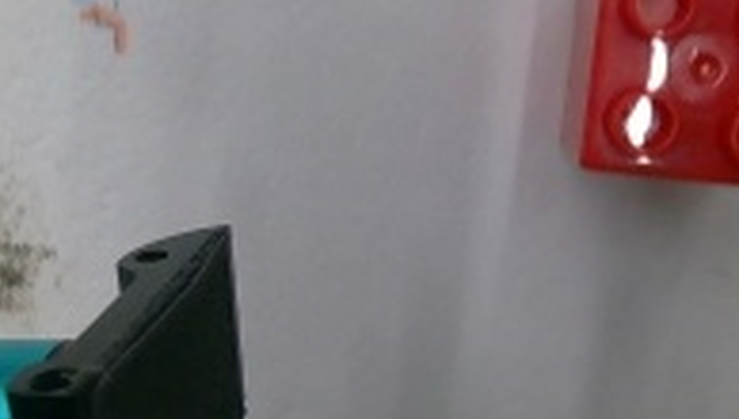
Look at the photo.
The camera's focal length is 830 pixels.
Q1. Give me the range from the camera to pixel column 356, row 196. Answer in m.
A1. 0.16

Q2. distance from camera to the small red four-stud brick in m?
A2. 0.11

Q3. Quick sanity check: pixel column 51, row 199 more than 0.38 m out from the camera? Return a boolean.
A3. false

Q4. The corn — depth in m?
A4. no corn in this image

